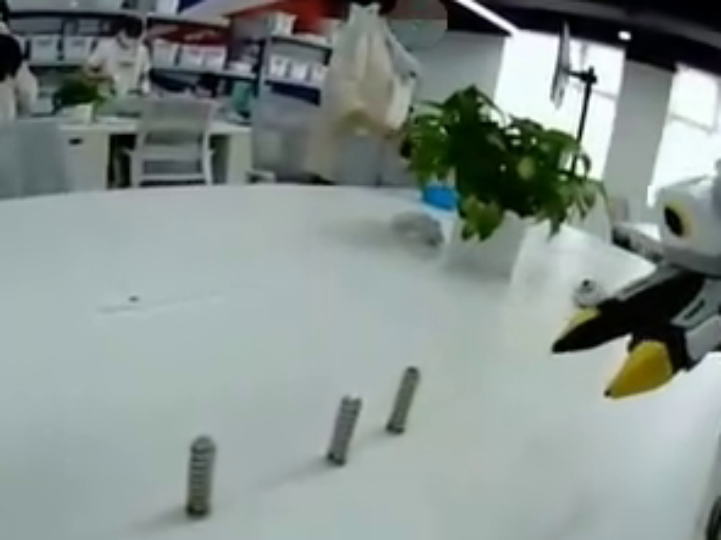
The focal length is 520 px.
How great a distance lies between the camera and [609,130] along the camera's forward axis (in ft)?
17.23

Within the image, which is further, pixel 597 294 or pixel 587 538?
pixel 597 294

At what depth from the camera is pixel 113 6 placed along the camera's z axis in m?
4.62

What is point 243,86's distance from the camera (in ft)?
14.92

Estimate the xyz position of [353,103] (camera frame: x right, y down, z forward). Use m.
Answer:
(-0.012, -0.564, 1.690)

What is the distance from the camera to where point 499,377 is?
56.3 cm

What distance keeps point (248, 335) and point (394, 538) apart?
28.7 cm

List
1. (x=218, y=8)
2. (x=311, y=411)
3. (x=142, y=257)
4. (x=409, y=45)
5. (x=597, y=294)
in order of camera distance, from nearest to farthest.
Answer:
1. (x=311, y=411)
2. (x=142, y=257)
3. (x=597, y=294)
4. (x=409, y=45)
5. (x=218, y=8)

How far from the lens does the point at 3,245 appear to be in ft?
2.16

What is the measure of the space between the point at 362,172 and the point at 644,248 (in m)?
2.44

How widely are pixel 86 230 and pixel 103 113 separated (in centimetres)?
302.4

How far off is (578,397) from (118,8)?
5.76m

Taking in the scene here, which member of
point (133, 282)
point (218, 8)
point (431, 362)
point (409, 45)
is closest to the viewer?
point (431, 362)

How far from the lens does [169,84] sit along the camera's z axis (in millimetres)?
4911

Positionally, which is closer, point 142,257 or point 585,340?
point 585,340

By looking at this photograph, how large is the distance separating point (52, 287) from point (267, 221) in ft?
1.66

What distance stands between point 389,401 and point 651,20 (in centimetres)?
534.9

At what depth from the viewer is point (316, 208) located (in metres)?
1.22

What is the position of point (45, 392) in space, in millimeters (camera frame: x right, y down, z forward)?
(-258, 93, 359)

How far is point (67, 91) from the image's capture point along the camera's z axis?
307.1cm

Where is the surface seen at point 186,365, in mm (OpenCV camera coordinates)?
(-159, 85, 449)

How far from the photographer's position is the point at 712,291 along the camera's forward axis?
0.31m
